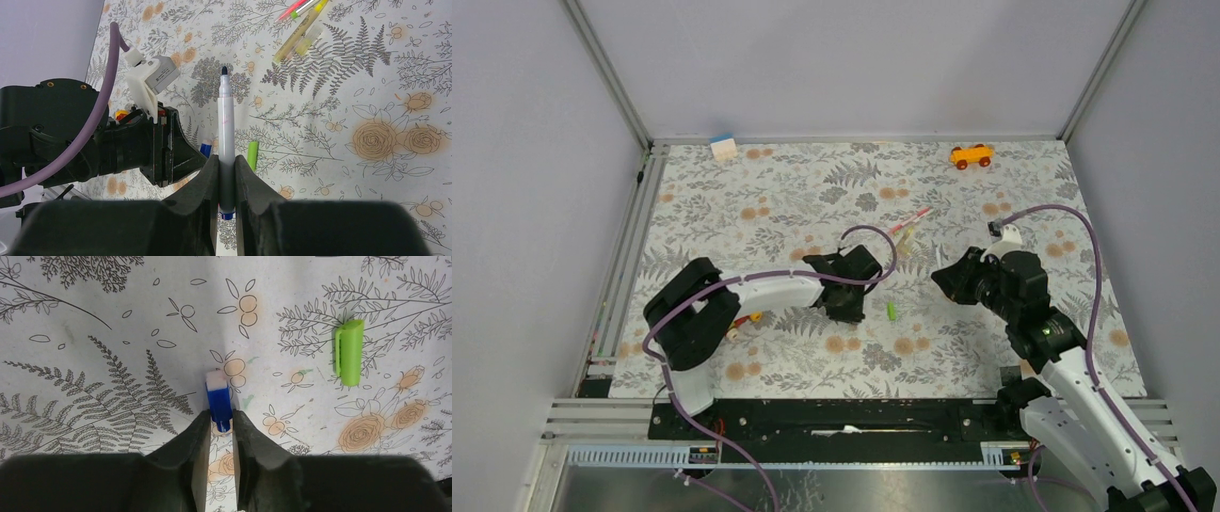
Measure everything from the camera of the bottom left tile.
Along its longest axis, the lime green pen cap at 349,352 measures 4.1 centimeters.
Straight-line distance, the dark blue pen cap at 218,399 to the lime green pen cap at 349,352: 8.2 centimeters.
